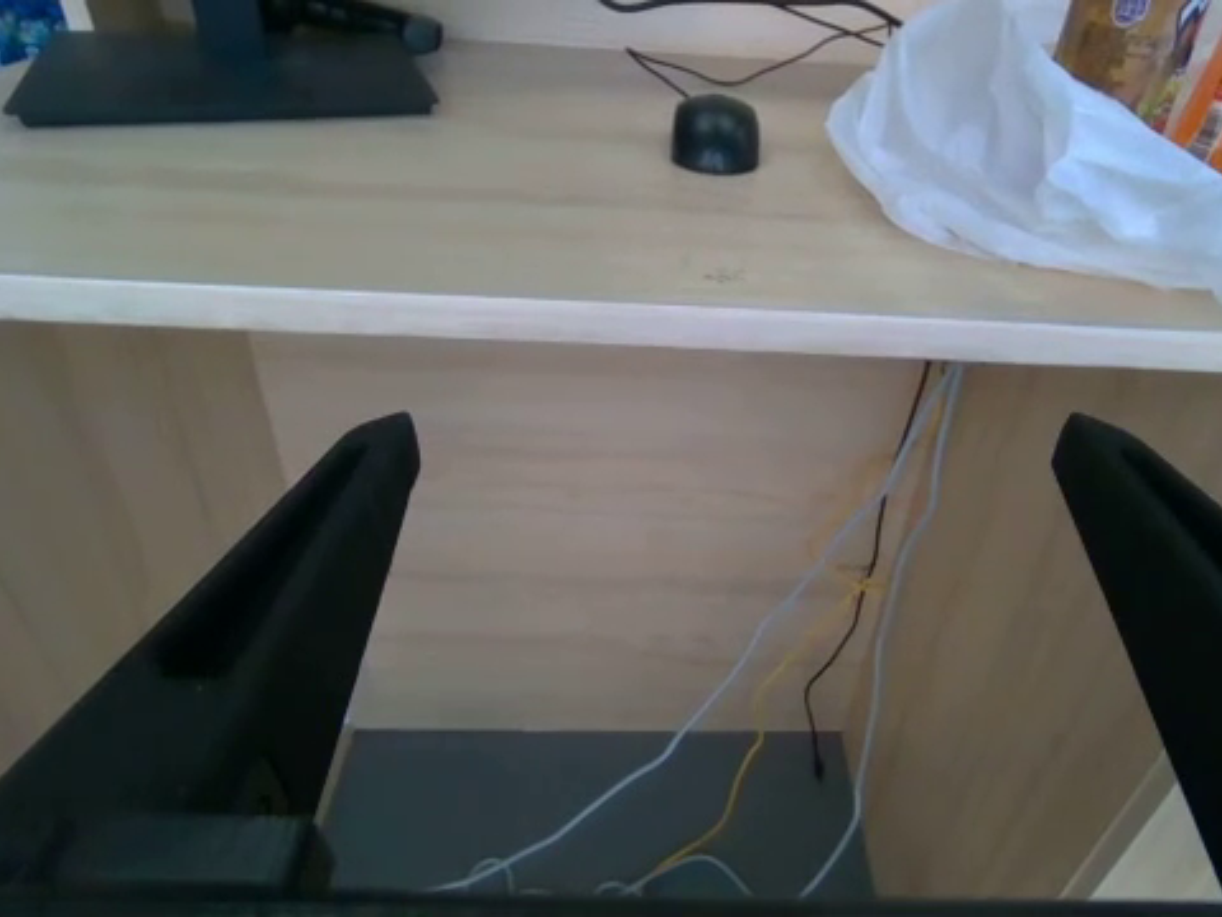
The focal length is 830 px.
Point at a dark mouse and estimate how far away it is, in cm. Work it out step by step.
Pixel: (714, 128)
Edges: (673, 135), (757, 135)
Size in pixels = 757 − 673 = 84 px
True size ≈ 4.6 cm
Distance = focal length × true size / size in pixels = 830 × 4.6 / 84 = 45.5 cm
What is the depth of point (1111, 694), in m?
0.604
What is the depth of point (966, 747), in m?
0.829
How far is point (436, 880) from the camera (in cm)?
107.8
